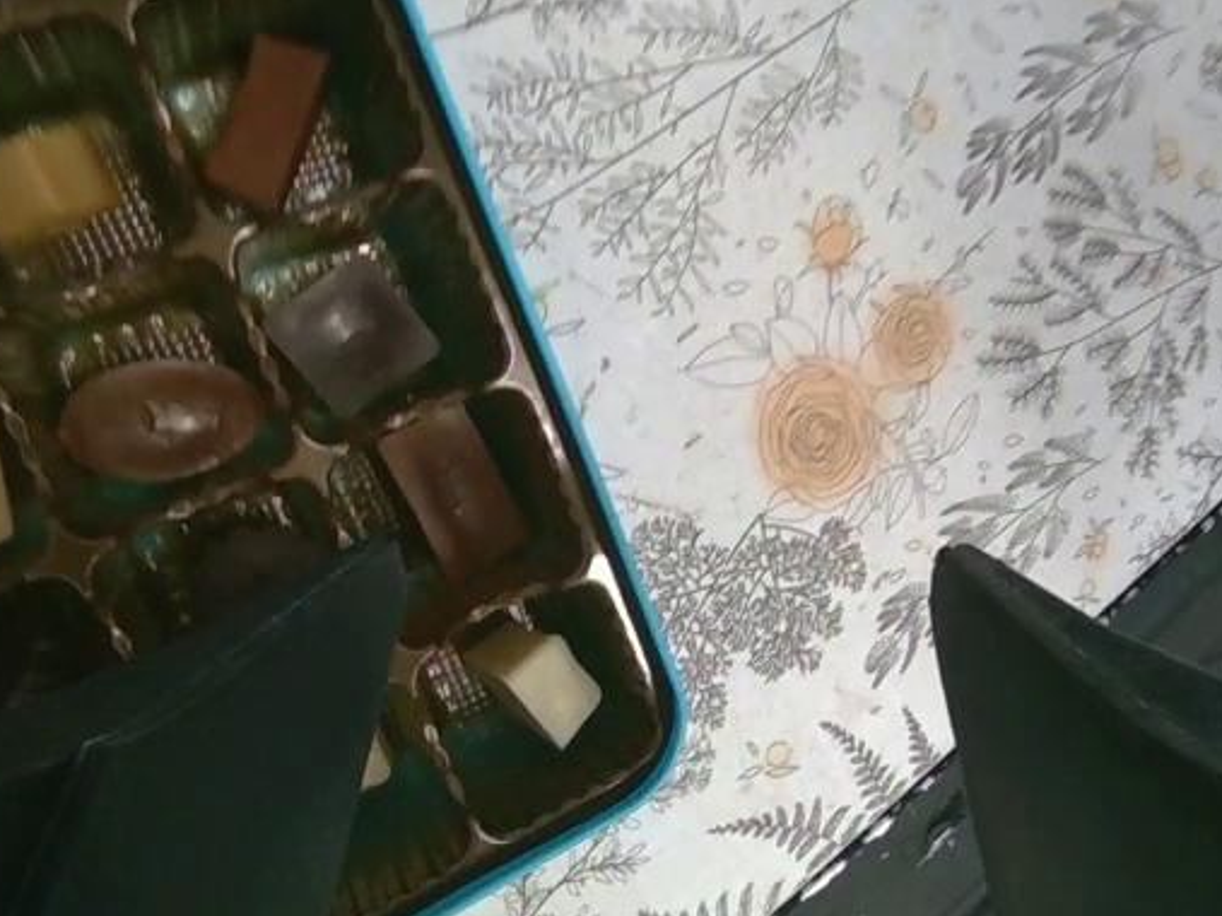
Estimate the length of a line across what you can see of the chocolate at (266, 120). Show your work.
True span ≈ 1.6 cm
Endpoints: (229, 106), (309, 138)
Span in pixels = sqrt((309 - 229)^2 + (138 - 106)^2) = 86 px
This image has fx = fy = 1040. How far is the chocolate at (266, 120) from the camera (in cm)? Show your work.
Distance = focal length * true span / span in pixels = 1040 * 1.6 / 86 = 19.3 cm
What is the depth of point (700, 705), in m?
0.28
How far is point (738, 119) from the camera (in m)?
0.28
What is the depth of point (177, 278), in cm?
19.4
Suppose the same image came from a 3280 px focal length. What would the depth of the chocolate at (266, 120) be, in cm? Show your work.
Distance = focal length * true span / span in pixels = 3280 * 1.6 / 86 = 61.0 cm
